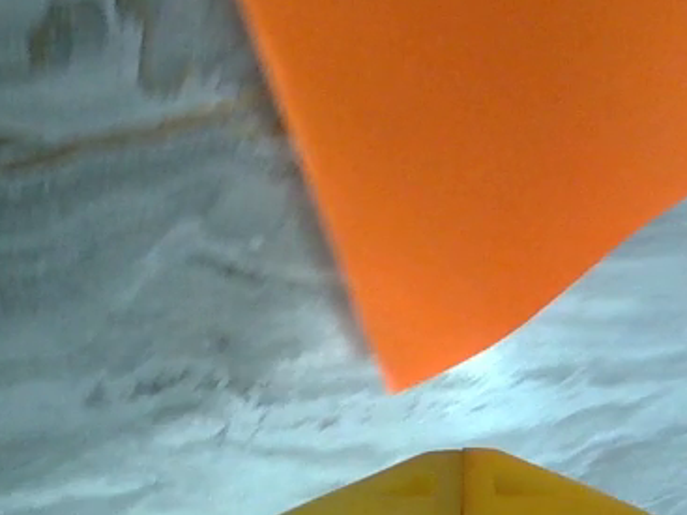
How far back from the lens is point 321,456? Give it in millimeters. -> 120 millimeters
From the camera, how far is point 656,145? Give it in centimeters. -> 12.5 centimeters
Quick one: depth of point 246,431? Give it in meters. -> 0.113 meters
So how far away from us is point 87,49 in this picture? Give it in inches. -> 3.5 inches
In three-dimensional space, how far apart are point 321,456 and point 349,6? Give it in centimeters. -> 6.9 centimeters
